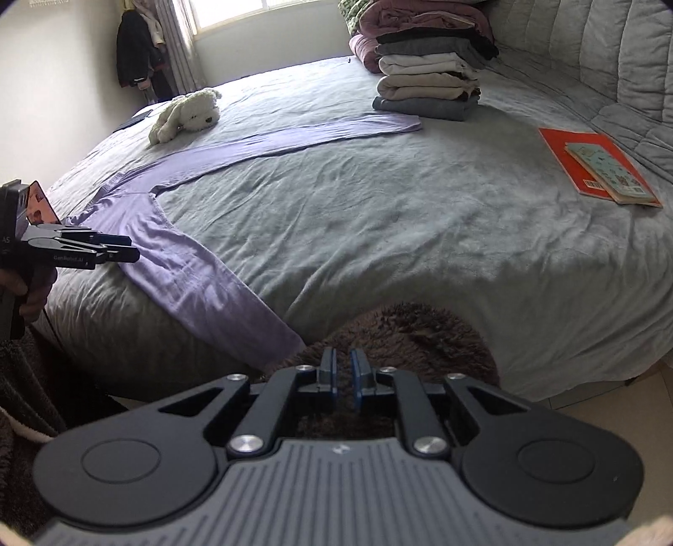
Input: the depth at pixel [478, 28] (centimetres)? Just the number.
Output: 79
Input: Compute the depth of pixel [138, 379] in camera coordinates. Measure in centimetres. Just the number.
Output: 32
Input: For this image, determine the depth of pixel [519, 224]. Measure in centimetres. Just the number.
Output: 28
Input: How far is pixel [430, 200] from where the picture was taken (centimetres)? Just the number.
Output: 34
Input: I'd like the distance from the camera to pixel [552, 257]. Measure in centimetres. Just the number.
Output: 25
